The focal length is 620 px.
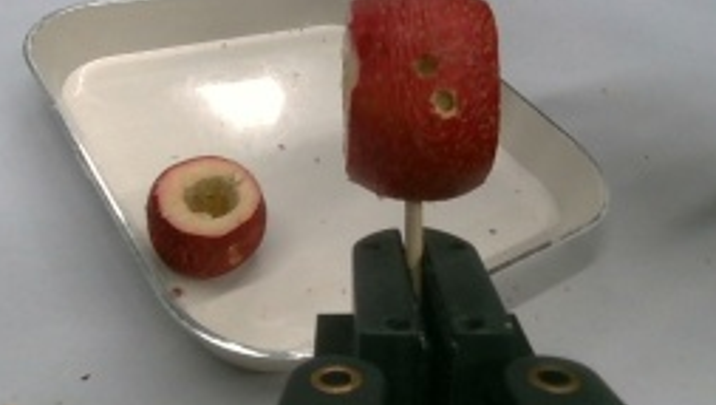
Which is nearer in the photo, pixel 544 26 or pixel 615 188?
pixel 615 188

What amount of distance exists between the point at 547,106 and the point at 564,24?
0.089 m

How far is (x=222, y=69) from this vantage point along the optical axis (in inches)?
8.88

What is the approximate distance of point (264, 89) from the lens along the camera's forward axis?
0.223 m

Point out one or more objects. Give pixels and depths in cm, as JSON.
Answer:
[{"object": "tray", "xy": [114, 12], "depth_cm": 21.1}]

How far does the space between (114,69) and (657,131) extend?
0.739ft

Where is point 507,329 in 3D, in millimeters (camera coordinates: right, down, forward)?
(17, 15, 70)

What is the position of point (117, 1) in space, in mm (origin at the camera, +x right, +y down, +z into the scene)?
(-82, -68, 211)

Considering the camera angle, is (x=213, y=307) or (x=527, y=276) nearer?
(x=213, y=307)

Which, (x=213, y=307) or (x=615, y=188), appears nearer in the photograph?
(x=213, y=307)

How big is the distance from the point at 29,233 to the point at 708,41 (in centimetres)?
37.2

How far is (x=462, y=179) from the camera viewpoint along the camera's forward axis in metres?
0.075

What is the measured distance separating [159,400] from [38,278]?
0.046 m

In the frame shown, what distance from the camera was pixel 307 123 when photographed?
214 millimetres

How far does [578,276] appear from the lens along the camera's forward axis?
0.196 meters

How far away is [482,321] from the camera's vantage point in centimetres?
7.1

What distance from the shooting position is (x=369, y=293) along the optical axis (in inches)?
3.11

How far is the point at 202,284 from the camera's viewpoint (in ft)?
0.512
